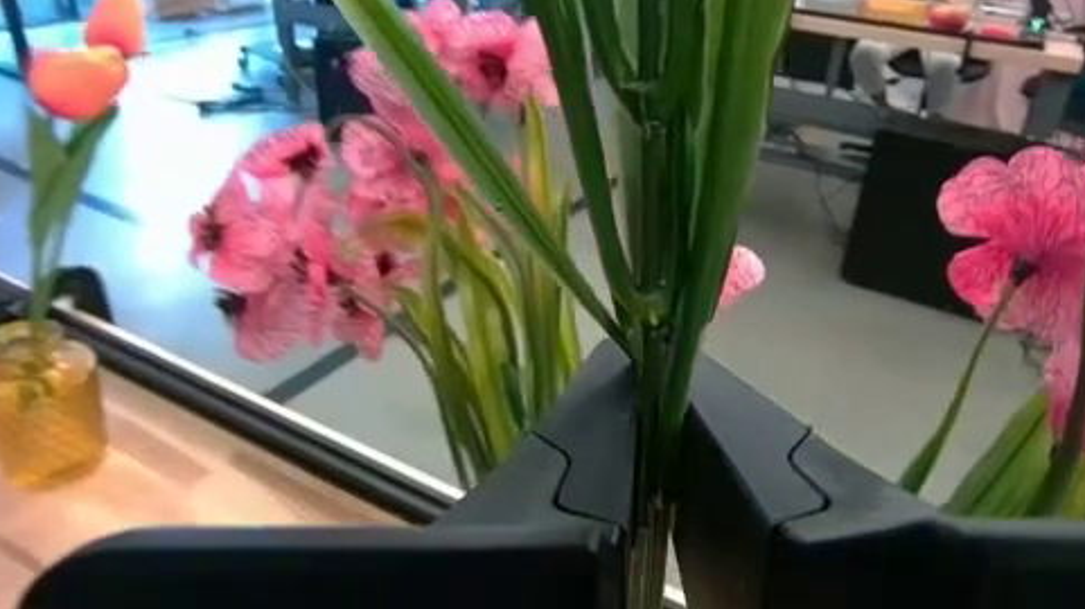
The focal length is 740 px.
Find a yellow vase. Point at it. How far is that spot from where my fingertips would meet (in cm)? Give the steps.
Where the fingertips would meet: pixel (658, 378), depth ≈ 10.9 cm
Yellow vase: pixel (34, 384), depth ≈ 46.4 cm
Forward = object depth − fingertip depth = 46.4 − 10.9 = 35.5 cm
Right of the fingertips ≈ -36.4 cm
Down from the fingertips ≈ 6.5 cm
Straight-line distance = √(forward² + right² + down²) = √(35.5² + (-36.4)² + 6.5²) = 51.3 cm
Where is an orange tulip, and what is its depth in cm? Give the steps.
Pixel: (75, 77)
Edges: (75, 50), (81, 120)
Size in pixels = √((81 − 75)² + (120 − 50)²) = 70 px
Real size ≈ 3.4 cm
Depth = focal length × real size ÷ size in pixels = 740 × 3.4 ÷ 70 = 35.9 cm
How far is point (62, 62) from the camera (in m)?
0.352
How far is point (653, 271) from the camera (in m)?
0.087
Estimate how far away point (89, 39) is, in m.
0.416
